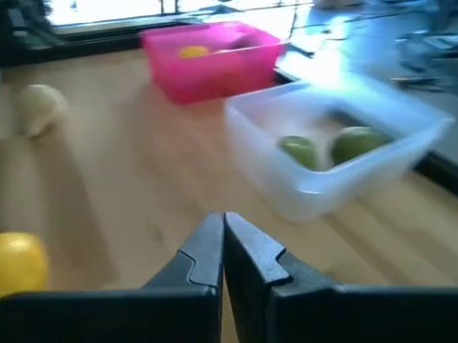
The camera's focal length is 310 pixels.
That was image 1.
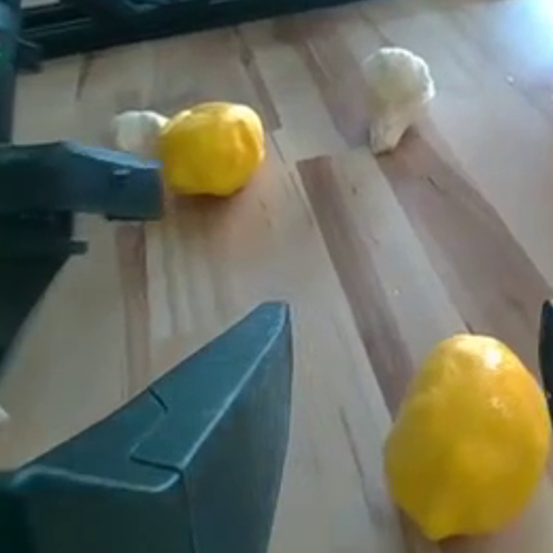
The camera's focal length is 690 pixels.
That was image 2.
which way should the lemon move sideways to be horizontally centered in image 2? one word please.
Left
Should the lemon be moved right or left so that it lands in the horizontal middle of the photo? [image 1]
Right
